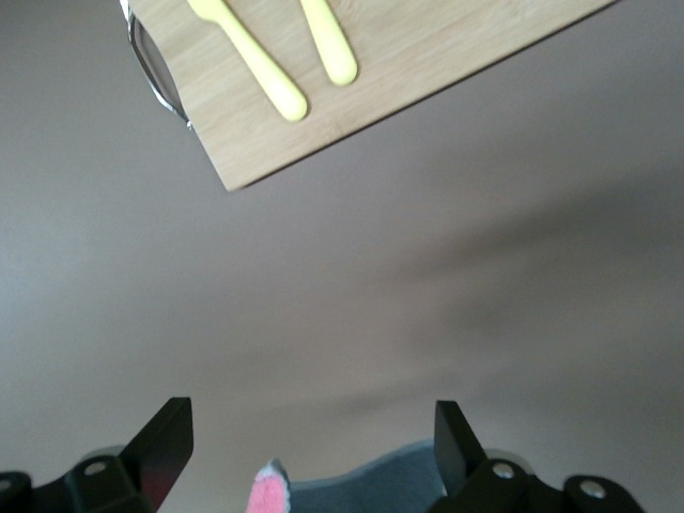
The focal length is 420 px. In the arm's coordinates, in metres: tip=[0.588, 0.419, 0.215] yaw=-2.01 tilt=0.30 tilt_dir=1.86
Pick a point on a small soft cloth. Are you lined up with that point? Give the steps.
Small soft cloth: pixel (400, 481)
Spot straight below the gripper: (384, 253)
Gap right in the image ≈ 0.032 m
Gap up in the image ≈ -0.061 m
Image right, in the arm's axes = (cos(yaw), sin(yaw)) = (cos(-2.01), sin(-2.01)) = (-0.425, -0.905)
Image up, in the arm's axes = (-sin(yaw), cos(yaw)) = (0.905, -0.425)
Move = gap right * image right + gap up * image up = 0.032 * (-0.425, -0.905) + (-0.061) * (0.905, -0.425) = (-0.069, -0.003) m
Target = tip + move = (0.588, 0.419) + (-0.069, -0.003) = (0.519, 0.416) m
Distance to move = sqrt((-0.069)^2 + (-0.003)^2) = 0.069 m
Lined up (within 0.02 m)? 0.069 >= 0.02, so no
